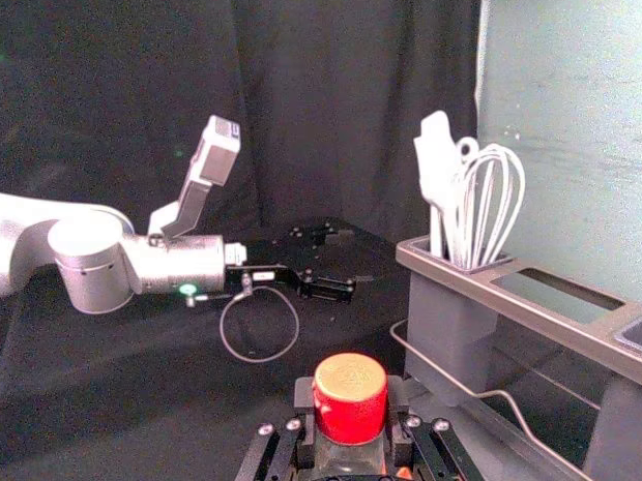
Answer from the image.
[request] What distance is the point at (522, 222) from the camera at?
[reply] The point at (522, 222) sits about 866 mm away.
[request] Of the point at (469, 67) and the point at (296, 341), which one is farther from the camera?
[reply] The point at (469, 67), it's more distant.
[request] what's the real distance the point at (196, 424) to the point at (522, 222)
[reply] Looks like 766 mm.
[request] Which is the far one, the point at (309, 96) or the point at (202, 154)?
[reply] The point at (309, 96).
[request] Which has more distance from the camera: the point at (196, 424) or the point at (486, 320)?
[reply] I think the point at (196, 424).
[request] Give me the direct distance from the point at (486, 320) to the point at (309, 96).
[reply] It comes to 636 mm.
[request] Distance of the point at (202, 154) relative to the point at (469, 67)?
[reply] Around 731 mm, point to point.
